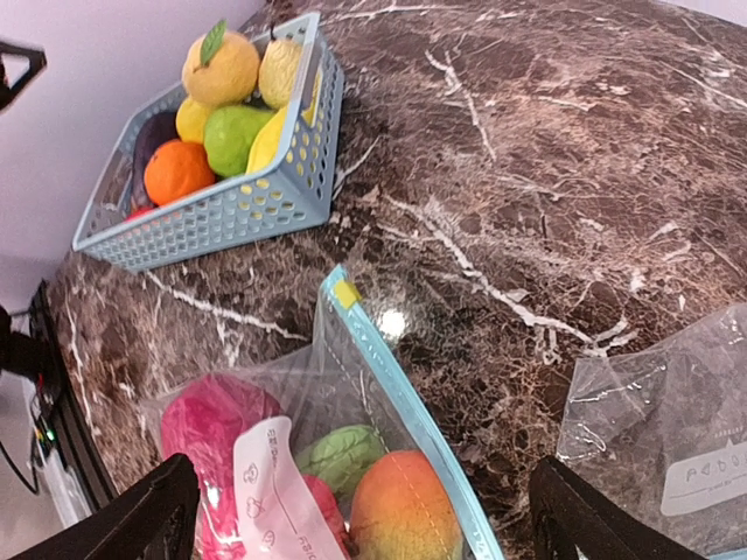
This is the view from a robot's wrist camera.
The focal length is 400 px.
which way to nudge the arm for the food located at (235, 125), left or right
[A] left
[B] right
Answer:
A
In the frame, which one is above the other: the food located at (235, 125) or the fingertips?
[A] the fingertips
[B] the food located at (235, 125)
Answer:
B
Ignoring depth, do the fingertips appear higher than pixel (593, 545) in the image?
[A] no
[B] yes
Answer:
B
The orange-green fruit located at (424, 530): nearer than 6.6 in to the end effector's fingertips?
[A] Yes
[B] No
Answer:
A
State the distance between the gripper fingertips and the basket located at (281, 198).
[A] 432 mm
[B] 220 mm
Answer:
B
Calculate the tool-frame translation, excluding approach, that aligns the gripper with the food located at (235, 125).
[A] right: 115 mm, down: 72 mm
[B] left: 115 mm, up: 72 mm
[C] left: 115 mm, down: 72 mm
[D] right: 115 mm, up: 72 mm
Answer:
B
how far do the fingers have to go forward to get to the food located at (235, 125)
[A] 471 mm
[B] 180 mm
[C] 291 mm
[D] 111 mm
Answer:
C
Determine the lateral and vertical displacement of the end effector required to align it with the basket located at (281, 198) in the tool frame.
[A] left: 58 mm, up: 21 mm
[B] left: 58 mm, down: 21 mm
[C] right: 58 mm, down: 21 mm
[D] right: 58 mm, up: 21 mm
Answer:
A
